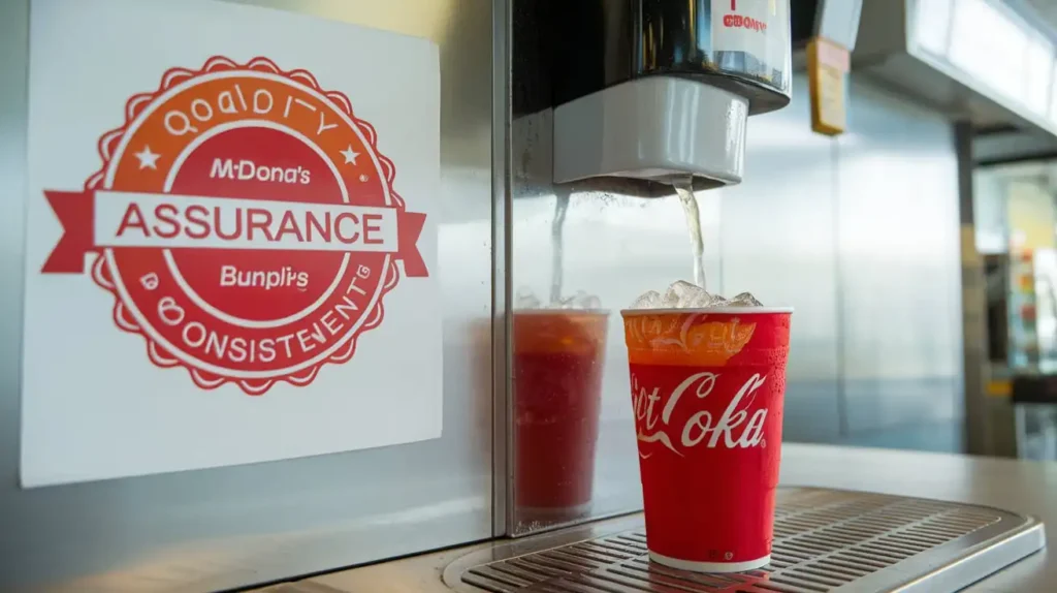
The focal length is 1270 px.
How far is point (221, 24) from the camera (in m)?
0.650
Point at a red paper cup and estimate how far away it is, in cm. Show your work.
Pixel: (709, 431)
Endpoints: (707, 309), (711, 571)
Size in the image = sqrt((711 - 707)^2 + (571 - 309)^2) = 262 px
Actual size ≈ 13.6 cm
Depth = focal length * actual size / size in the image = 1270 * 13.6 / 262 = 65.9 cm
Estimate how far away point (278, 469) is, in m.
0.661
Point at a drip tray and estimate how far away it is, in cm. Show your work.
Pixel: (800, 552)
Endpoints: (445, 573), (1042, 535)
Size in the image = sqrt((1042 - 445)^2 + (573 - 535)^2) = 598 px
Actual size ≈ 33.0 cm
Depth = focal length * actual size / size in the image = 1270 * 33.0 / 598 = 70.1 cm
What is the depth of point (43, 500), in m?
0.597
